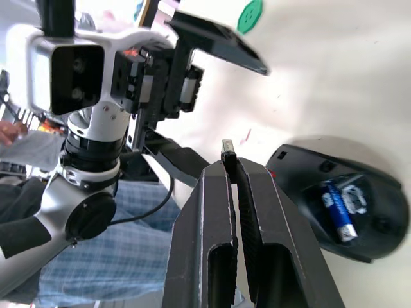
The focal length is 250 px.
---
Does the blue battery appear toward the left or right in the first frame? right
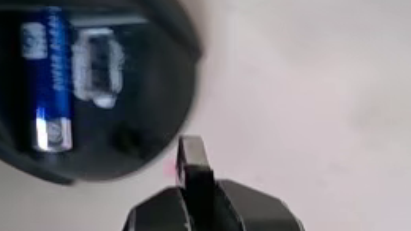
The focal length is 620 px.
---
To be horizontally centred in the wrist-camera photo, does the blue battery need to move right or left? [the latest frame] right
